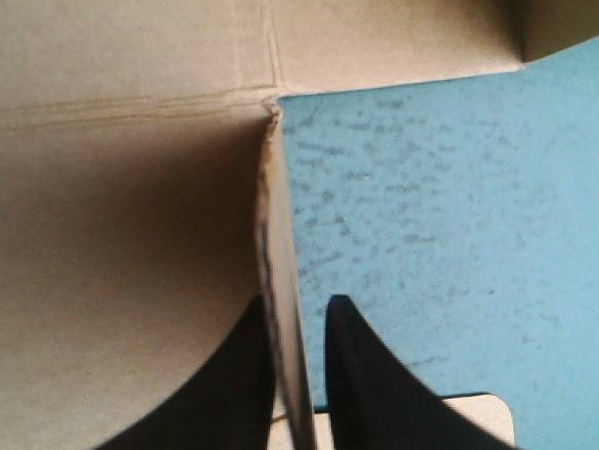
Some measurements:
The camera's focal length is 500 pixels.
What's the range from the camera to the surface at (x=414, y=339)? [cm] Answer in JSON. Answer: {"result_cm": 19.8}
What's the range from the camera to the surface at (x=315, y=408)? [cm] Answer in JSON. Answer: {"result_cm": 17.7}
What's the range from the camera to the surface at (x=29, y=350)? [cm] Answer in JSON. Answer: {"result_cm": 12.6}
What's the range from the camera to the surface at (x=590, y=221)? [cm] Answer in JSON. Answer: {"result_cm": 25.1}
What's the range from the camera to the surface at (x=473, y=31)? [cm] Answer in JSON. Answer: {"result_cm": 18.8}
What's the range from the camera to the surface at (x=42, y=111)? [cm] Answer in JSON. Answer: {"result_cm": 11.9}
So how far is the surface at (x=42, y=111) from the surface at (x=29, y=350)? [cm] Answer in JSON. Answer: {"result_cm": 5.8}
